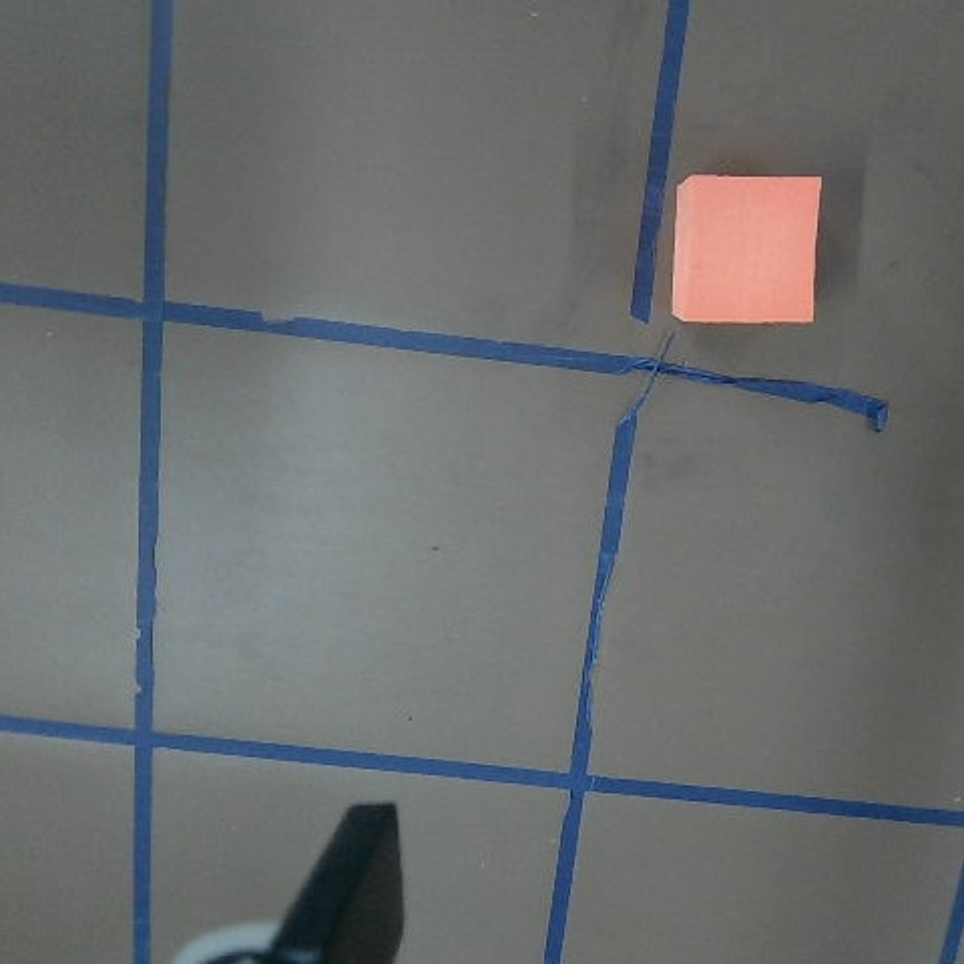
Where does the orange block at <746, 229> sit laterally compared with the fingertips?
4.6 cm right.
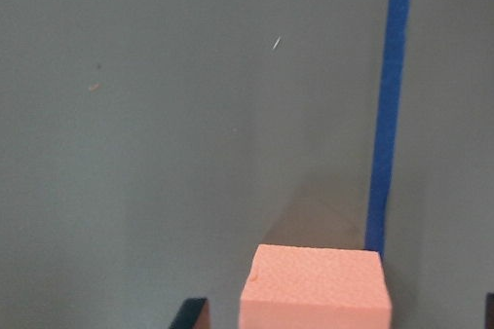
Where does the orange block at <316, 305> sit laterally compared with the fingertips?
1.0 cm left.
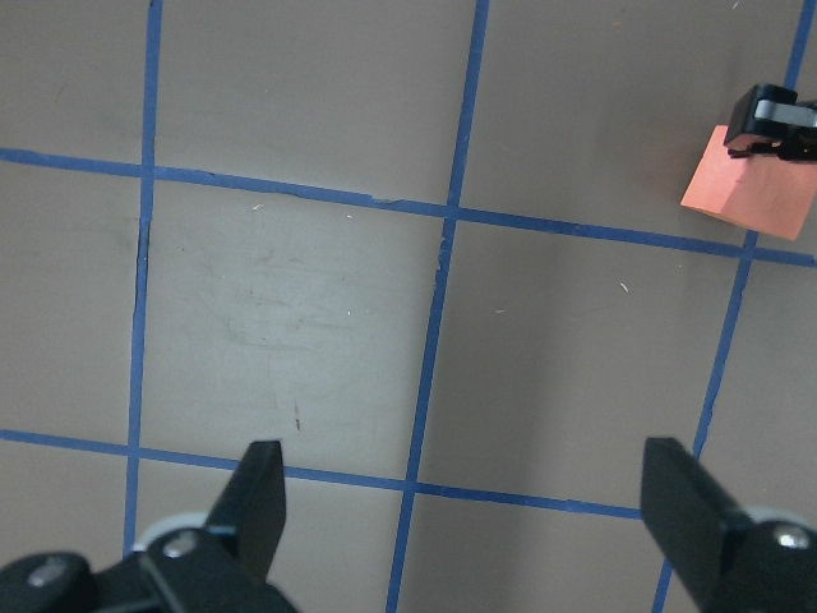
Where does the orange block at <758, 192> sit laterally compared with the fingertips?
21.4 cm right.
